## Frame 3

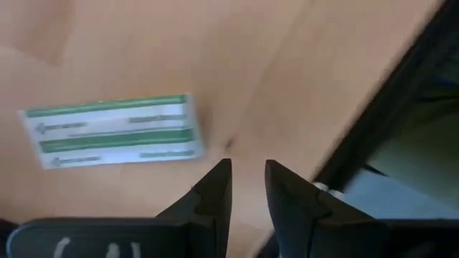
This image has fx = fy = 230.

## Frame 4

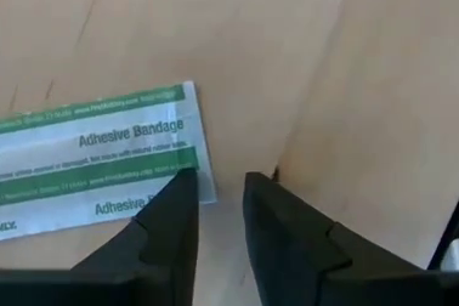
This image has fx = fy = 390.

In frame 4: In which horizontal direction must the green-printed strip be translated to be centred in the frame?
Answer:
right
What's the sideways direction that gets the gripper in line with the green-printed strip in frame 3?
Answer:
left
